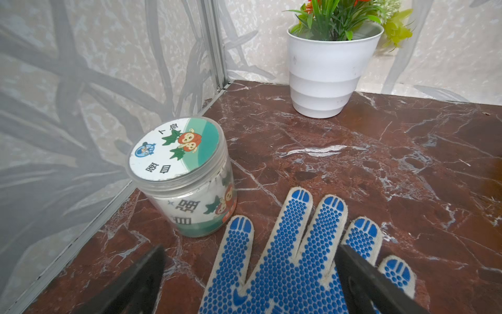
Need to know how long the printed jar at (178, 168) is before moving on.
About 4.4 inches, I think.
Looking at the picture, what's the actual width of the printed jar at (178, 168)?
Somewhere near 3.0 inches.
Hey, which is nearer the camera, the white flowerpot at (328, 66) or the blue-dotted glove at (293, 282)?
The blue-dotted glove sits closer.
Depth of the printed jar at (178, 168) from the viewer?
I'd say 5.2 inches.
